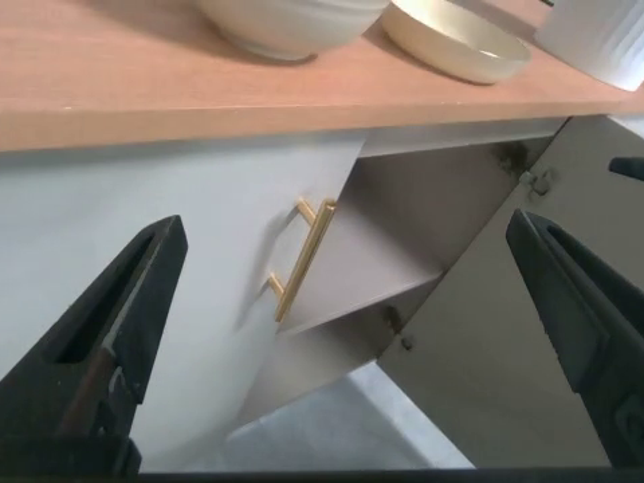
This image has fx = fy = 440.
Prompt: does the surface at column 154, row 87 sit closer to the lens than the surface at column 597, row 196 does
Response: yes

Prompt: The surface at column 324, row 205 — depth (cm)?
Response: 27.8 cm

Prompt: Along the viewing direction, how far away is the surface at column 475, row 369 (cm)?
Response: 65.9 cm

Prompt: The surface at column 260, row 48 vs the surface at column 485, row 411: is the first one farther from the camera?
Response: no

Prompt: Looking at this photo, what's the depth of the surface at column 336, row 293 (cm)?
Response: 60.1 cm

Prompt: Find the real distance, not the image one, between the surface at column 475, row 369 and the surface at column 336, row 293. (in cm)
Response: 25.2 cm

